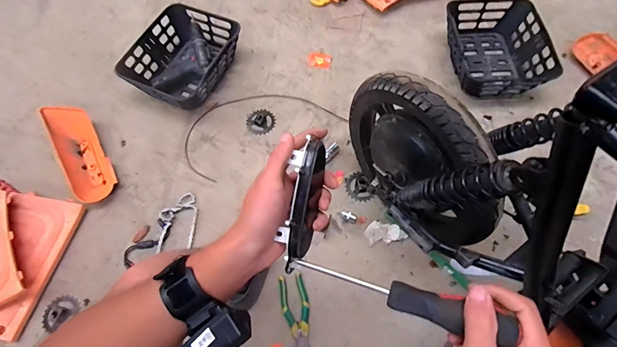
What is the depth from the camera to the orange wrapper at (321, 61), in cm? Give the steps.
Opposite edges: (307, 57), (331, 63)
True size parallel to the image plane ≈ 8.1 cm
Size in pixels = √((331 - 307)² + (63 - 57)²) = 25 px
Focal length ≈ 340 px
Distance = focal length · true size / size in pixels = 340 · 8.1 / 25 = 110.2 cm
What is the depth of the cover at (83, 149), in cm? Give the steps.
Opposite edges: (61, 107), (101, 200)
True size parallel to the image plane ≈ 28.8 cm
Size in pixels = √((101 - 61)² + (200 - 107)²) = 101 px
Distance = focal length · true size / size in pixels = 340 · 28.8 / 101 = 97.0 cm
